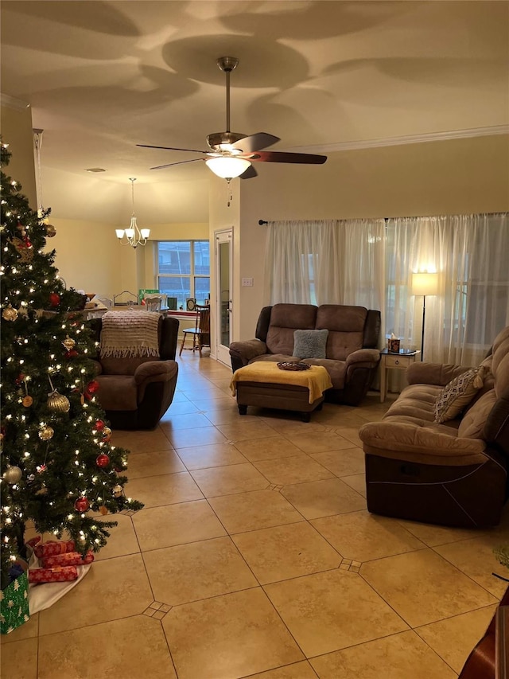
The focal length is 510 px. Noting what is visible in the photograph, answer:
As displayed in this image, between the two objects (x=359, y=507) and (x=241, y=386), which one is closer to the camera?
(x=359, y=507)

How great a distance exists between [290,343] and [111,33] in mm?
3739

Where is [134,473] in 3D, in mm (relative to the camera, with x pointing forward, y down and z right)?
(3779, 988, -885)

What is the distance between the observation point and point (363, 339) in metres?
5.82

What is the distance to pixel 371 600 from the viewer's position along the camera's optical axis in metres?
2.37

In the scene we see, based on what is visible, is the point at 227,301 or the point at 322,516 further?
the point at 227,301

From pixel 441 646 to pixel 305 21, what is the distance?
3269 millimetres

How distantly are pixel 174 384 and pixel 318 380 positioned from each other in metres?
1.43

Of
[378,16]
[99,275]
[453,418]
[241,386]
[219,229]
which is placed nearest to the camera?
[378,16]

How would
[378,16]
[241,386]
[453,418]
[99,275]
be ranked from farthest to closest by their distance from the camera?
1. [99,275]
2. [241,386]
3. [453,418]
4. [378,16]

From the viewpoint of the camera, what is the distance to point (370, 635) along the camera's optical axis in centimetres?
215

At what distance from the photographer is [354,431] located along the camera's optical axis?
4.75 m

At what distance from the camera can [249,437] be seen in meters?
4.59

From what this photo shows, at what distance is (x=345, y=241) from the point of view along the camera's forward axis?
6152 mm

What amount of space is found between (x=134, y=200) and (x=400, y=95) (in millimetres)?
6281

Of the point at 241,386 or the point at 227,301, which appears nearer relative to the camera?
the point at 241,386

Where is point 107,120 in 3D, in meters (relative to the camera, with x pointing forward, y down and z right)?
(5.12, -2.19, -1.47)

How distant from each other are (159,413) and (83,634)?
260cm

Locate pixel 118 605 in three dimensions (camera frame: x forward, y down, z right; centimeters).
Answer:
(234, 122, -62)

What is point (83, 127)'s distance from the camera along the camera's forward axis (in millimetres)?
5418

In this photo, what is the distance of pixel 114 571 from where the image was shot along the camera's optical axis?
2598mm

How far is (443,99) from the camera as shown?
14.5 ft

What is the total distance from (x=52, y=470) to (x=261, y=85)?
129 inches
